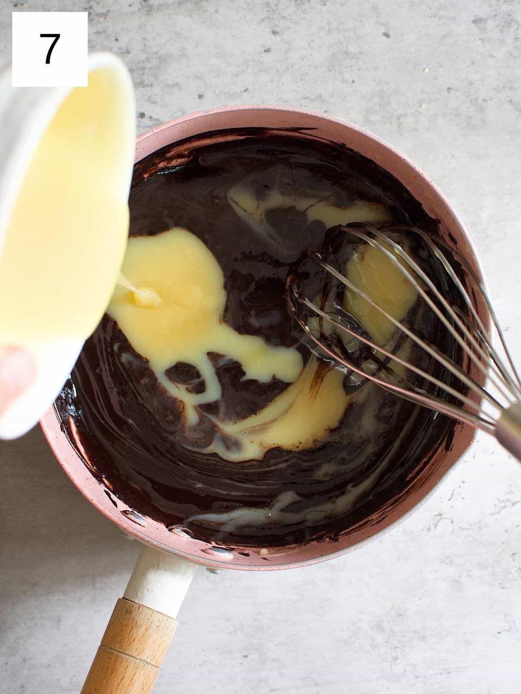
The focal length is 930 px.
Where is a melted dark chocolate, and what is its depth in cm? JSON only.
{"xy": [253, 307], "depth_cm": 35.4}
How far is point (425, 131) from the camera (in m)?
0.359
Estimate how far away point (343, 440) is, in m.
0.357
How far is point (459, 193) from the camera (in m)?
0.359
